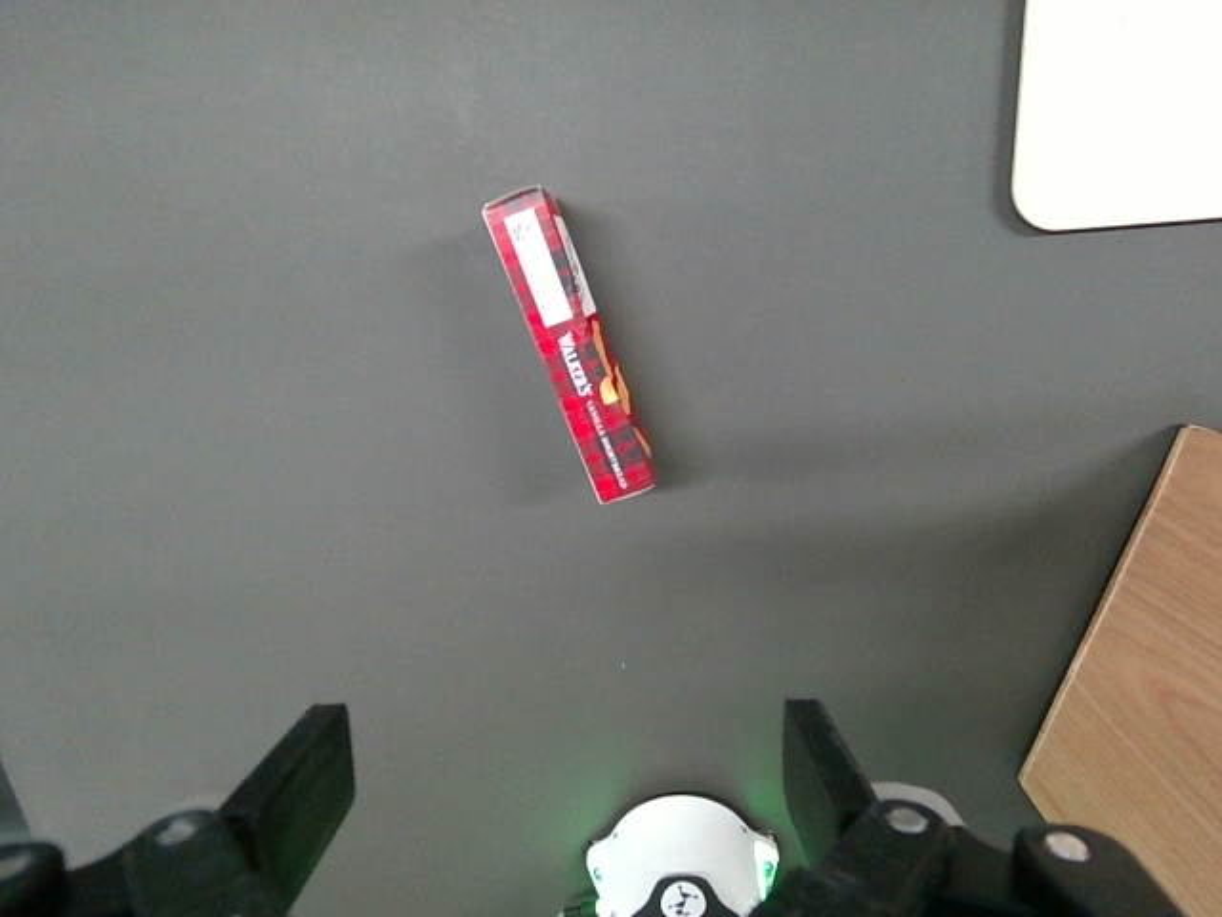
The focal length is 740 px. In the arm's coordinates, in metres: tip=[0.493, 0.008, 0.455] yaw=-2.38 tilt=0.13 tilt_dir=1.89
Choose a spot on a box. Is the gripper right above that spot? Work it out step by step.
Box: pixel (524, 220)
Spot straight below the gripper: (623, 398)
Gap right in the picture ≈ -0.062 m
Gap up in the picture ≈ 0.117 m
Picture right, in the arm's axes = (cos(yaw), sin(yaw)) = (cos(-2.38), sin(-2.38)) = (-0.724, -0.690)
Picture up, in the arm's axes = (-sin(yaw), cos(yaw)) = (0.690, -0.724)
Move = gap right * picture right + gap up * picture up = -0.062 * (-0.724, -0.690) + 0.117 * (0.690, -0.724) = (0.126, -0.042) m
New position = tip + move = (0.493, 0.008) + (0.126, -0.042) = (0.619, -0.034) m
Length of the move = sqrt(0.126^2 + (-0.042)^2) = 0.133 m
Lined up (within 0.02 m)? 0.133 >= 0.02, so no
